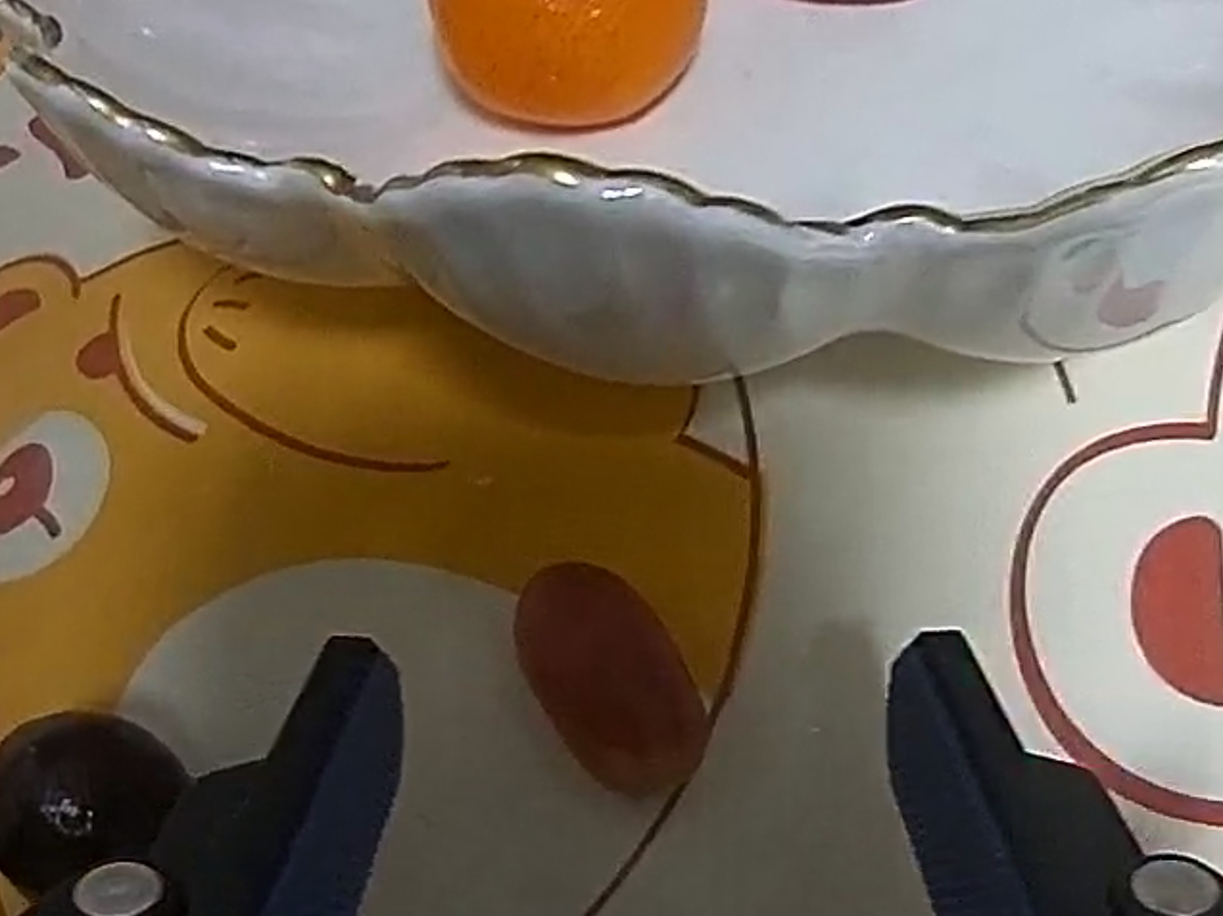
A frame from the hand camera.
A cursor meant for the dark plum was placed on the red date by mistake. Which direction, as seen in this photo, corrects it: left or right?
Left
Which way, right or left, should the view swing so the shot moves off the red date and onto the dark plum?
Left
